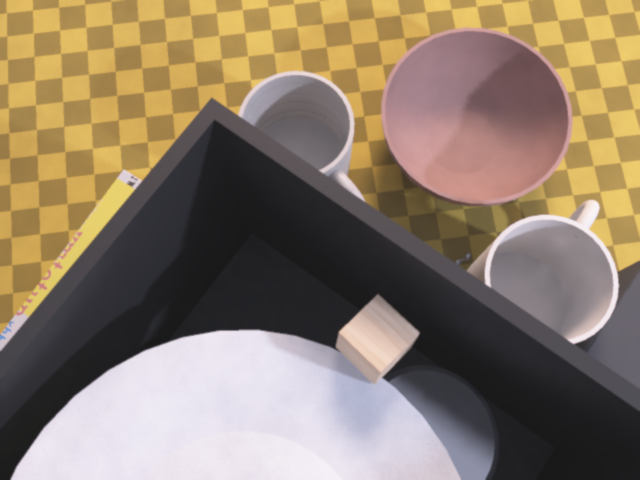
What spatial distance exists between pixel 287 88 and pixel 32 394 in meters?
0.288

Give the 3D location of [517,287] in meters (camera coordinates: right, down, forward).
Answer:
(0.155, 0.037, 0.559)

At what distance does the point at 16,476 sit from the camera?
34.3 cm

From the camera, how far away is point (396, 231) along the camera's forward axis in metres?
0.346

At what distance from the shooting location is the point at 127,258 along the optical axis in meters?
0.373

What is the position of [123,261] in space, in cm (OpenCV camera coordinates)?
(-10.2, 1.1, 37.0)

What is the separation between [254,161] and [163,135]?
0.239 metres

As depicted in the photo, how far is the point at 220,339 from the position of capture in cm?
38.9

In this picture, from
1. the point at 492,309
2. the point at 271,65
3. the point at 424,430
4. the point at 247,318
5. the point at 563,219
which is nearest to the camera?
the point at 492,309

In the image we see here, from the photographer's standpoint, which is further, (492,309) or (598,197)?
(598,197)

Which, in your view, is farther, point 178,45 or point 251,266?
point 178,45

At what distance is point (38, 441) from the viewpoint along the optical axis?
35.2 centimetres

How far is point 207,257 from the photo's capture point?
502 millimetres

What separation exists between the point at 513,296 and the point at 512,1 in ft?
0.870

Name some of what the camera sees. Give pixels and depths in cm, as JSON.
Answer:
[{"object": "bowl", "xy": [476, 117], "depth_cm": 59.6}]

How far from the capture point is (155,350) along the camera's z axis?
0.381 m

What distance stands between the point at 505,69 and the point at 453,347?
24.8 cm

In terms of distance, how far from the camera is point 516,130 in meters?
0.586
